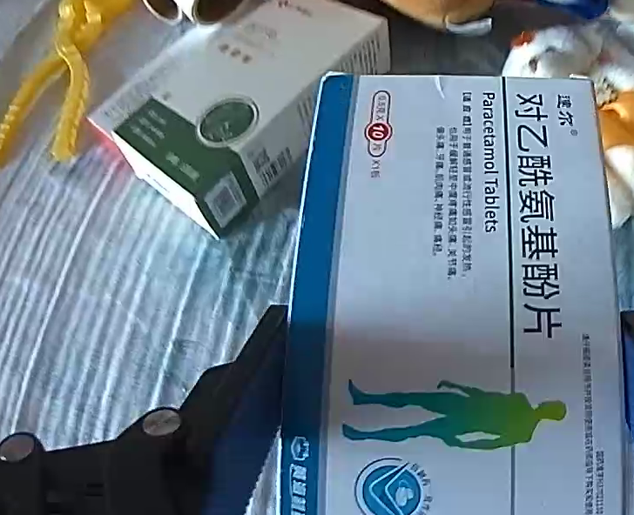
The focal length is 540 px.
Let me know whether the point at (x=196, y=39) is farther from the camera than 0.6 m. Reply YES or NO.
NO
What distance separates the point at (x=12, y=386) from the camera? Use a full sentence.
The camera is separated from the point at (x=12, y=386) by 23.4 cm.
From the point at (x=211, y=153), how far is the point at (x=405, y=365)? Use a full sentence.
distance from the point at (x=211, y=153) to the point at (x=405, y=365) is roughly 15.8 cm
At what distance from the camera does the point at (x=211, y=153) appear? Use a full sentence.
The distance from the camera to the point at (x=211, y=153) is 23.2 cm.
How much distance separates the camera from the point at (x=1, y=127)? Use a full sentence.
The estimated depth of the point at (x=1, y=127) from the camera is 32.1 cm.
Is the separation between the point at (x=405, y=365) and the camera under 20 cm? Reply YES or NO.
YES
